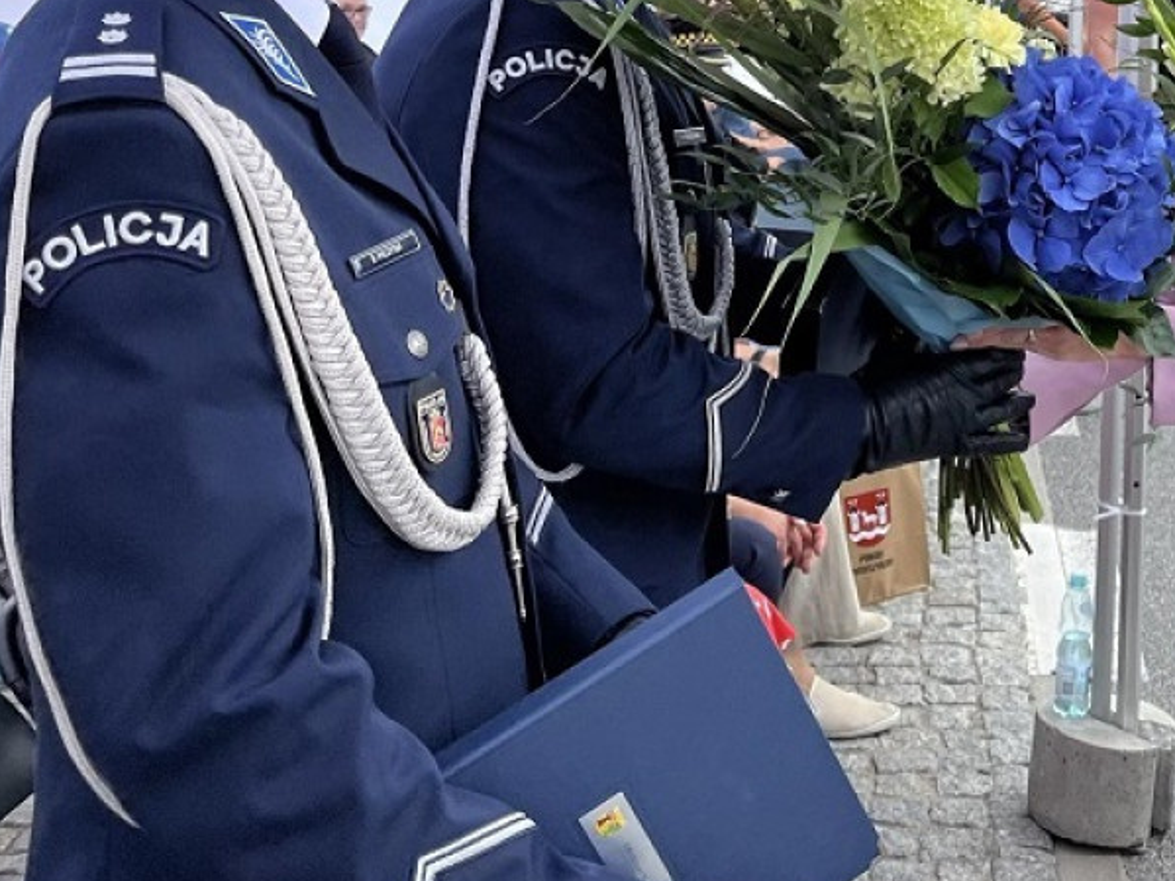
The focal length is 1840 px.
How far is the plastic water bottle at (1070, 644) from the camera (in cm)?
393.0
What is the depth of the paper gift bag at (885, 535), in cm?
471.5
